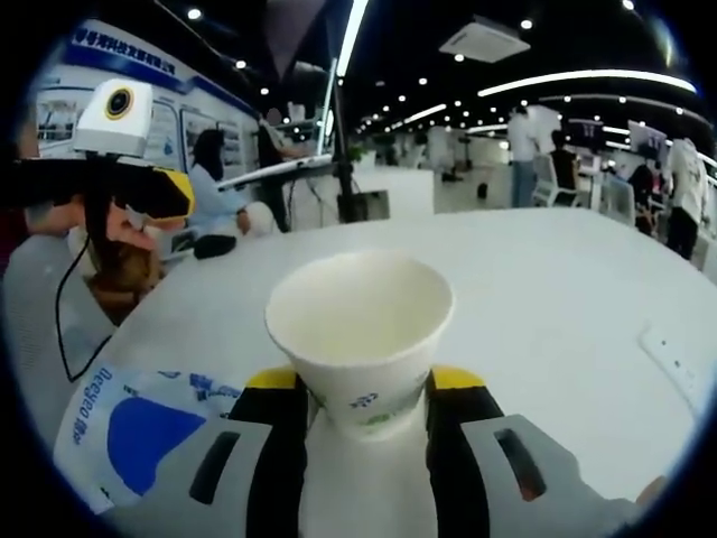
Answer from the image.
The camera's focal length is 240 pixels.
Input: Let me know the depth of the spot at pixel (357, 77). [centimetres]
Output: Depth: 355.6 cm.
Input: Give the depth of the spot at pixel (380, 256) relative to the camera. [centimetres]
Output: 10.7 cm or so.
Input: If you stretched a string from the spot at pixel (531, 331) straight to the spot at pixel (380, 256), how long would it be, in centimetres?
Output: ~15.0 cm
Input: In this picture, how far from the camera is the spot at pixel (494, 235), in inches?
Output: Looks like 13.9 in.
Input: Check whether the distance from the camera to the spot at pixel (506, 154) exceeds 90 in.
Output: Yes
